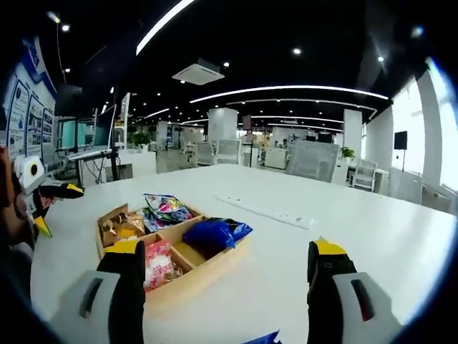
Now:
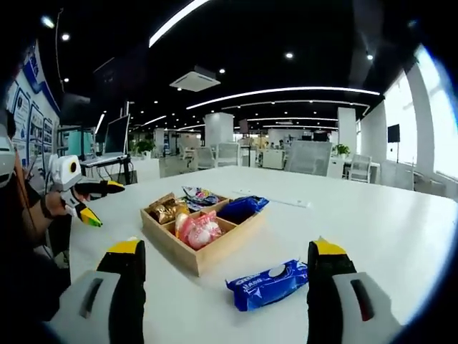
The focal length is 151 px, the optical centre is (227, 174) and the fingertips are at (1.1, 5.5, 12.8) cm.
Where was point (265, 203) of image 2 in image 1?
[246, 231]
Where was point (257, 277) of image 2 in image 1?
out of view
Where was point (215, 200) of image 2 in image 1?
[184, 215]
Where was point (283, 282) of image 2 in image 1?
out of view
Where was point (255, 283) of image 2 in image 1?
out of view
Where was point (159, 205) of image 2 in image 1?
[108, 220]
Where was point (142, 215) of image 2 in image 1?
[96, 227]
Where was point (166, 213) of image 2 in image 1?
[112, 233]
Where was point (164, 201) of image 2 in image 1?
[113, 215]
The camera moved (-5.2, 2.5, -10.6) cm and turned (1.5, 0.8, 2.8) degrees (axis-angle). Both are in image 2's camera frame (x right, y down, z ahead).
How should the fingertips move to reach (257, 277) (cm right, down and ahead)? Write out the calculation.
Same point in image 1: out of view, so can't triangulate
Depth ≈ 14.4 cm
Right of the camera ≈ 3.6 cm
Down from the camera ≈ 12.0 cm
From the fingertips = (right, down, depth) - fingertips = (3.6, 12.0, 14.4) - (1.1, 5.5, 12.8) = (2.5, 6.5, 1.6) cm
Would closing now pinch that exact spot? no
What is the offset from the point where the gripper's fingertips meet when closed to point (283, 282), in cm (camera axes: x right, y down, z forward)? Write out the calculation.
Same point in image 1: out of view, so can't triangulate
Depth ≈ 13.0 cm
Right of the camera ≈ 6.5 cm
Down from the camera ≈ 12.3 cm
From the fingertips = (right, down, depth) - fingertips = (6.5, 12.3, 13.0) - (1.1, 5.5, 12.8) = (5.4, 6.8, 0.2) cm
Would closing now pinch that exact spot? no
